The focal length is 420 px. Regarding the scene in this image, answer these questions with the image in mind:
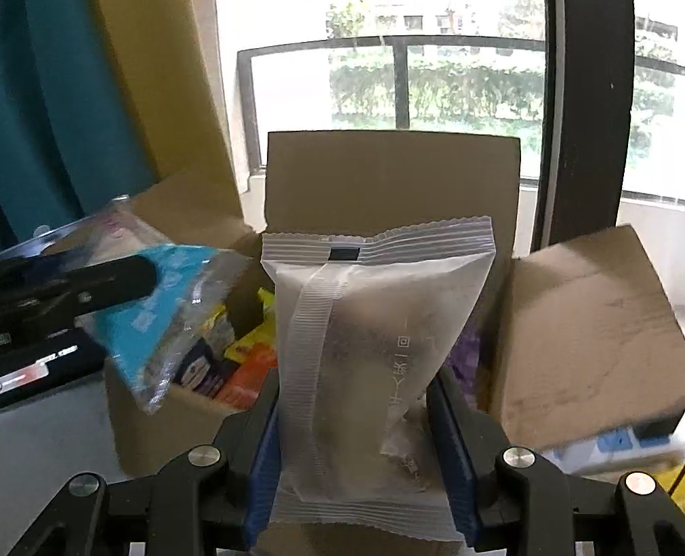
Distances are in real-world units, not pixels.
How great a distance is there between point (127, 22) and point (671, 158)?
2002mm

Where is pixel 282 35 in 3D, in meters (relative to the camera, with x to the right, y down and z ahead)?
(-0.276, -1.079, 1.629)

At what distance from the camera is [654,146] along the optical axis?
1388mm

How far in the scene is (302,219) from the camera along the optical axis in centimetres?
42.6

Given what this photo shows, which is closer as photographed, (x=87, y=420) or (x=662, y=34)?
(x=87, y=420)

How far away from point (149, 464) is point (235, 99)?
185.8 centimetres

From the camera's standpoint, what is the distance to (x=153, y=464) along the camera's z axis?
266 millimetres

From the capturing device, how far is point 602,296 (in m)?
0.24

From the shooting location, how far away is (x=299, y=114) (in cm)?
178.8

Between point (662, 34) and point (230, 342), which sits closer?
point (230, 342)

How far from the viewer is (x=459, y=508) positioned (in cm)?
7.4

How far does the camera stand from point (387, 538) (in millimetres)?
201

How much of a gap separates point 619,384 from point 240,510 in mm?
190

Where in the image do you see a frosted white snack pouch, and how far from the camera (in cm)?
(366, 361), 9.8 cm

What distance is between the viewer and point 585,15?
0.23 metres

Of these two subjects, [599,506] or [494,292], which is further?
[494,292]

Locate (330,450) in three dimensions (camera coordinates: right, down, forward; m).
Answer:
(-0.003, 0.043, 0.099)

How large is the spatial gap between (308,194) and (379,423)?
0.35 m
